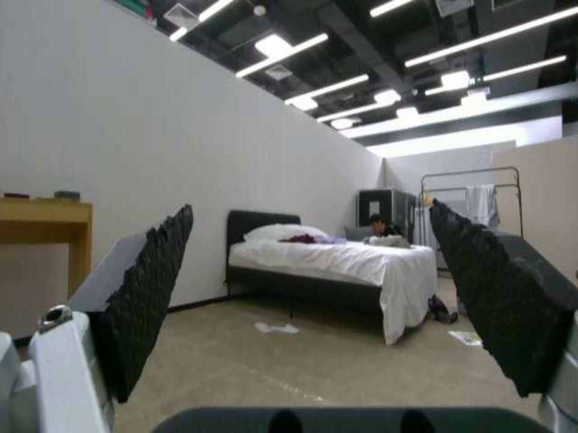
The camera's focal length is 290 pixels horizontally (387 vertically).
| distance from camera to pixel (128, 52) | 2.673 m. |
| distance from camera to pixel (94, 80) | 2.451 m. |
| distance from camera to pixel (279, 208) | 4.210 m. |
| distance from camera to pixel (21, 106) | 2.084 m. |
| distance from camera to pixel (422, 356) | 2.017 m. |
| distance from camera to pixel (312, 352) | 2.049 m. |
